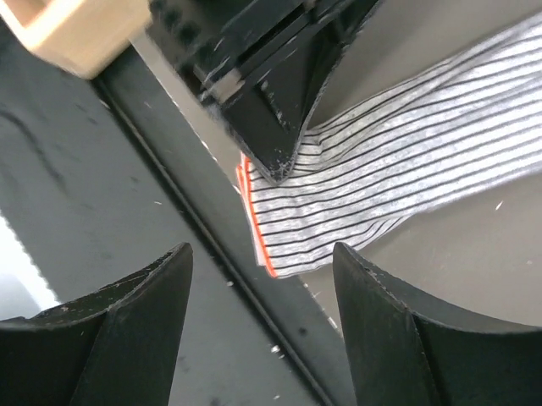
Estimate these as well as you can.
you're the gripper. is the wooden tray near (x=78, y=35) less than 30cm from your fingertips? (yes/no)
yes
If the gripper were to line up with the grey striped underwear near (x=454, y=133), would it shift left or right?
right
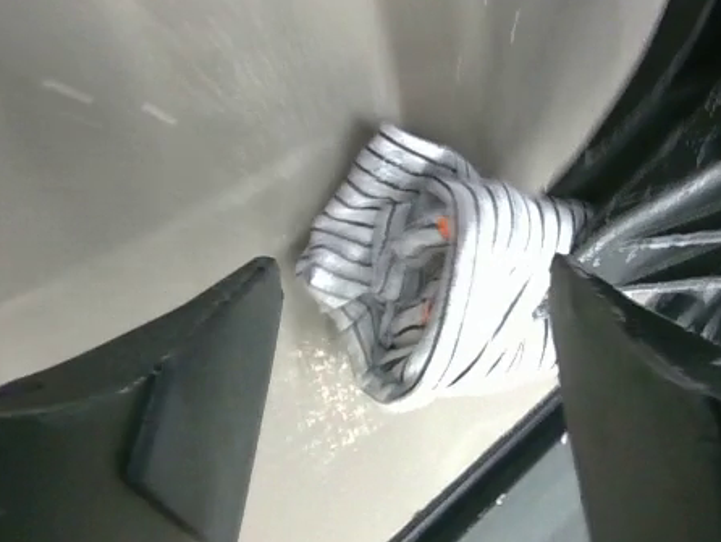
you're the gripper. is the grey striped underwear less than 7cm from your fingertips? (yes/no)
yes
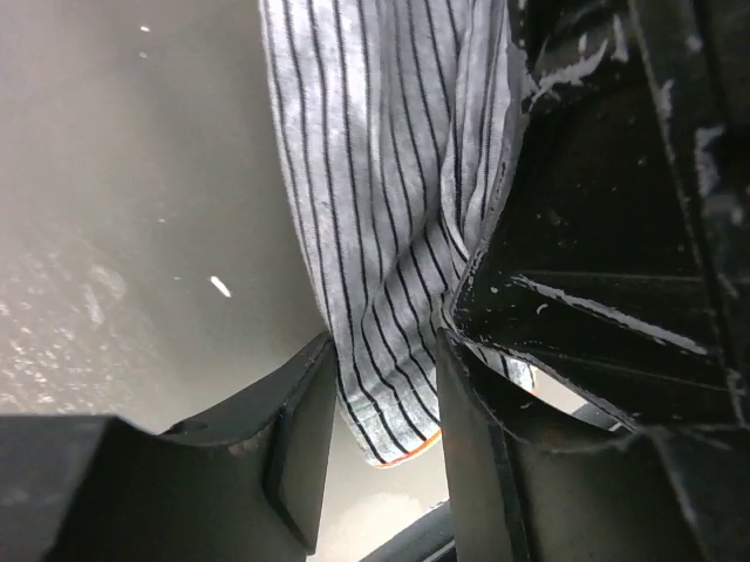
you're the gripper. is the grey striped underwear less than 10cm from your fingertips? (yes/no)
yes
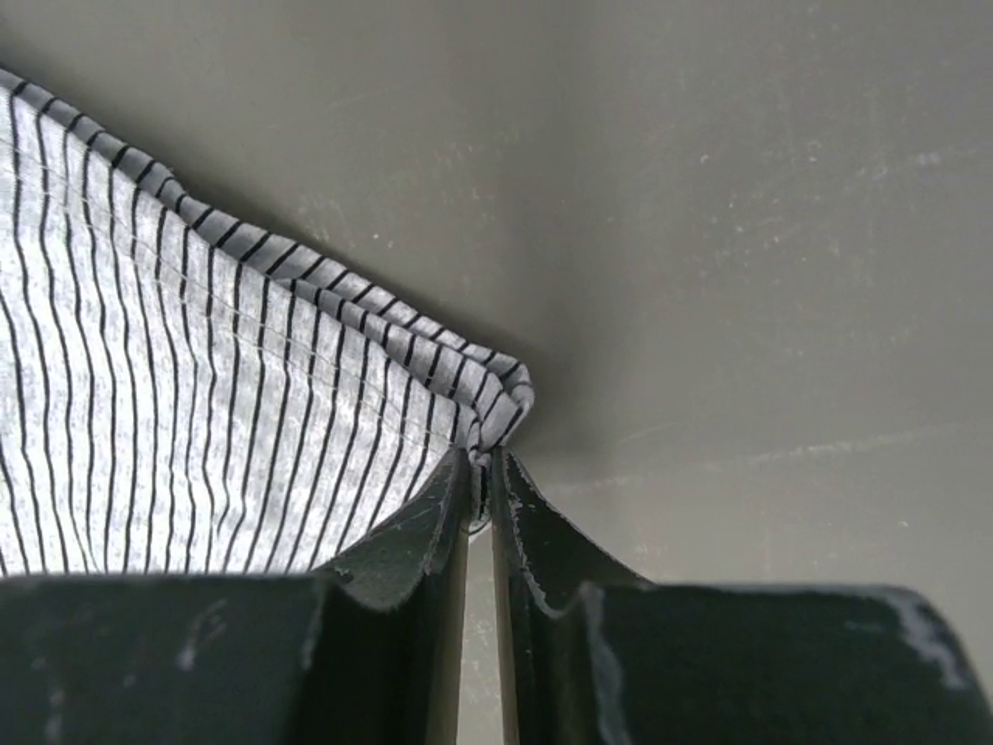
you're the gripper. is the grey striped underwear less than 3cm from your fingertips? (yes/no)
no
